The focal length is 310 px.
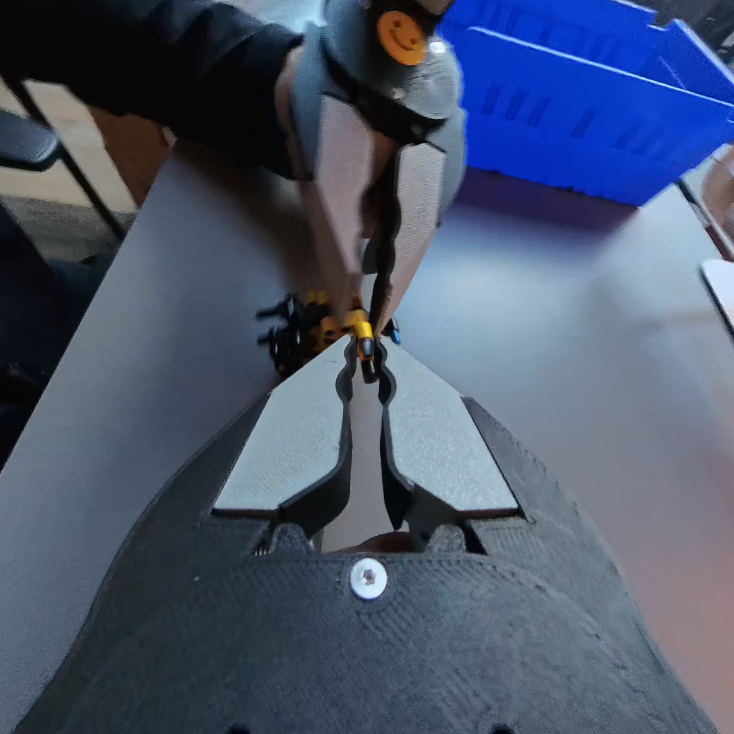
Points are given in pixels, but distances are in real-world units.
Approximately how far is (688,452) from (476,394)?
0.166m

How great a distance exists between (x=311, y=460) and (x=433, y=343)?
17.1 centimetres

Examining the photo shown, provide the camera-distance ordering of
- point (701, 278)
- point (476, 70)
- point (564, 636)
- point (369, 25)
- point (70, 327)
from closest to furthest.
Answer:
point (564, 636) → point (369, 25) → point (476, 70) → point (70, 327) → point (701, 278)

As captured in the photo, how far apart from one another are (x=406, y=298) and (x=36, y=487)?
24.0cm

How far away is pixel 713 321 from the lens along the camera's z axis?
29.9 cm

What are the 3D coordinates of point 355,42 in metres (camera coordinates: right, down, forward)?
(-0.005, -0.146, 0.139)

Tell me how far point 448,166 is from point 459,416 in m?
0.141

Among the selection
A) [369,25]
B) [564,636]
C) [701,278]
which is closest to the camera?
[564,636]

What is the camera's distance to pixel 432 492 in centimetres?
6.8

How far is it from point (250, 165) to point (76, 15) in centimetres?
12.6

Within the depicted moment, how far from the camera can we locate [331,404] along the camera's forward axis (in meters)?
0.092

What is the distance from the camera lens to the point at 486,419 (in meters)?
0.088

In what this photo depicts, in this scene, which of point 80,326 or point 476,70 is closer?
point 80,326

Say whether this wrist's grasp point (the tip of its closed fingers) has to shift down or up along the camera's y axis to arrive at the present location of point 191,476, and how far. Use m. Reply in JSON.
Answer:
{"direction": "down", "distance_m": 0.039}

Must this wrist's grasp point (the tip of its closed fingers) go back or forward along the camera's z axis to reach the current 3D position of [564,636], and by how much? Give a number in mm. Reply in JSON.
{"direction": "back", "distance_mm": 109}

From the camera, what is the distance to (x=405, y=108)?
5.84 inches

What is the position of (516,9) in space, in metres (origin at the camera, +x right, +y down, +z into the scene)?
(0.173, -0.415, 0.358)

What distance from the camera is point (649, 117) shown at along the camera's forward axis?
0.275m

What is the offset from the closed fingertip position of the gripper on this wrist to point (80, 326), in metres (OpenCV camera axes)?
(-0.173, -0.010, 0.033)

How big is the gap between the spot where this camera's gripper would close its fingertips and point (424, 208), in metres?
0.072

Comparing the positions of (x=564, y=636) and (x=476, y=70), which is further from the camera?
(x=476, y=70)

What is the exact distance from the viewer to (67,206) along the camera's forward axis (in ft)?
3.719

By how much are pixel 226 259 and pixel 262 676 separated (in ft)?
0.788

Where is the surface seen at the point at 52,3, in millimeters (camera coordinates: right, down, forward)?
(-206, -238, 201)

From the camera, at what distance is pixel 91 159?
4.055ft

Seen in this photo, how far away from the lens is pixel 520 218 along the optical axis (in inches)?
12.42

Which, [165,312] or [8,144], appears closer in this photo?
[165,312]
